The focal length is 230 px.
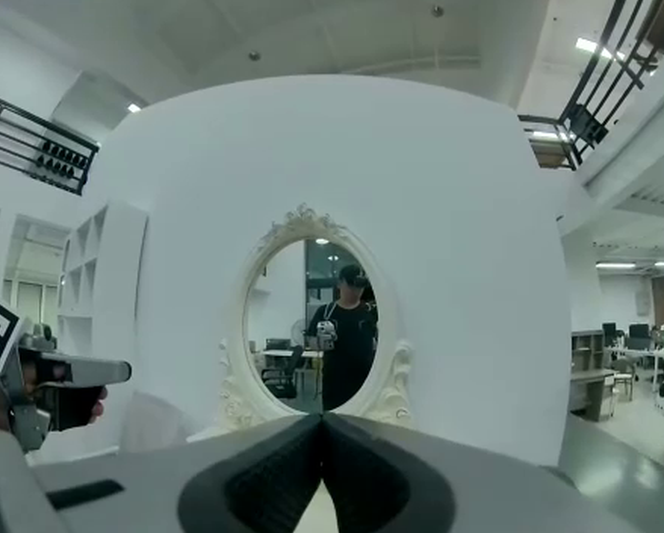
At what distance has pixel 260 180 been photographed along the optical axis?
82.9 centimetres

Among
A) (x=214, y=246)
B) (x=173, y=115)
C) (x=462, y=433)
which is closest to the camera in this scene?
(x=462, y=433)

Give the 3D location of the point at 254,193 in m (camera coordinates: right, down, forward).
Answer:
(-0.283, -0.279, 0.822)

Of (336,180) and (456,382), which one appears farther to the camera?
(336,180)

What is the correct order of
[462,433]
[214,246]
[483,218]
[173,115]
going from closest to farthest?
1. [462,433]
2. [483,218]
3. [214,246]
4. [173,115]

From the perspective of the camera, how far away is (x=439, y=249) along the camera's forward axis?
62.5cm

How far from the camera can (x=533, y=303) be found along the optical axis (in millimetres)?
532

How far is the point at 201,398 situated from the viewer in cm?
70.0

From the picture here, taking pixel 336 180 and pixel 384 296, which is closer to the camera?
pixel 384 296

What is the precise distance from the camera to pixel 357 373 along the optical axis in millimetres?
615

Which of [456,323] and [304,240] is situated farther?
[304,240]

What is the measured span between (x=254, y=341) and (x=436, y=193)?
0.76m

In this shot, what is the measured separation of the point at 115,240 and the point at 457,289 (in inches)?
62.51

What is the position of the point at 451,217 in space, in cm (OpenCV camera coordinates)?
(35.1, -15.3, 64.0)

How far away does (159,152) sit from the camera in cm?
116.3

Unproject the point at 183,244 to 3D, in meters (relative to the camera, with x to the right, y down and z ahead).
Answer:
(-0.641, -0.113, 0.892)

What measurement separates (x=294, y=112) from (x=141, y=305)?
1196 mm

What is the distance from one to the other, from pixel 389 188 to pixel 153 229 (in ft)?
4.03

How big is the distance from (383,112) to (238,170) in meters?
0.60

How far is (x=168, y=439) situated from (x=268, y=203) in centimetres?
102.9

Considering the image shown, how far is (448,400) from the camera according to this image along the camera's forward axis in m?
0.52

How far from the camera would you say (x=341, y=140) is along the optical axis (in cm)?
78.9

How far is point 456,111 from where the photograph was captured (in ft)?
2.42
